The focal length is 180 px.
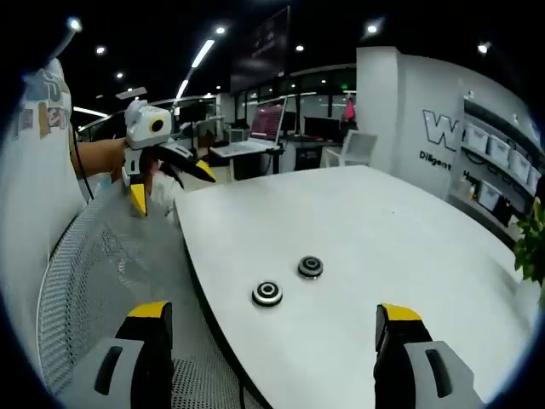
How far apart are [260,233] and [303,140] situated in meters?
1.903

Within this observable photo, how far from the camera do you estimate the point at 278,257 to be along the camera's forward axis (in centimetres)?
32.2

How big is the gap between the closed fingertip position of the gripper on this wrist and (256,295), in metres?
0.122

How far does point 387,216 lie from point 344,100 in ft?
10.722

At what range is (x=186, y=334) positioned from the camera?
0.185 metres

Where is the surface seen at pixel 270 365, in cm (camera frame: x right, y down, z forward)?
(-0.5, 17.5, 15.7)

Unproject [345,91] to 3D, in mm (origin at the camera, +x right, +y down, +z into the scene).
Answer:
(1312, -2310, 2568)

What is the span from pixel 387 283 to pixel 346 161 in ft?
5.928

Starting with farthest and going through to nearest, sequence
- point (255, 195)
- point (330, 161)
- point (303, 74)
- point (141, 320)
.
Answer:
point (303, 74), point (330, 161), point (255, 195), point (141, 320)

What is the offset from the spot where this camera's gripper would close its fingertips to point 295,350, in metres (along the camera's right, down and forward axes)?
(0.022, 0.103, 0.050)

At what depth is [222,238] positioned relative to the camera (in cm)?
36.3

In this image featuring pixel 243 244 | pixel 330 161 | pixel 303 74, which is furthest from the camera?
pixel 303 74

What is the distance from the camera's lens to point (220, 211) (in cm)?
45.5

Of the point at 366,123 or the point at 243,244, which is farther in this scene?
the point at 366,123

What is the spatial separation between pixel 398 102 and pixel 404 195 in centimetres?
181.1

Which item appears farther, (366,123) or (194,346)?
(366,123)

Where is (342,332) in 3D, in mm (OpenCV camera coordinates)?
(92, 157, 194)

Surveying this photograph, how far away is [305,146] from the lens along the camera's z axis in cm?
205.8

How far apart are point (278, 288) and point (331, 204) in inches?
13.74

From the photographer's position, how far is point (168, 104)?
3.468 metres

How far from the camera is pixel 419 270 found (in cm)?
28.2

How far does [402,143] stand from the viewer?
5.598 feet

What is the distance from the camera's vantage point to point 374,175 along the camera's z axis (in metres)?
0.896

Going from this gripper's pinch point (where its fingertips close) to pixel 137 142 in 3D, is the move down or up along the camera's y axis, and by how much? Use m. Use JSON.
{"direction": "up", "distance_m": 0.177}

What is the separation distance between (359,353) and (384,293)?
121 millimetres

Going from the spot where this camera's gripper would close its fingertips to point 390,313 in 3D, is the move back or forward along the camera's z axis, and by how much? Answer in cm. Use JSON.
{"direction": "back", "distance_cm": 4.6}

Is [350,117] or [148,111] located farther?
[350,117]
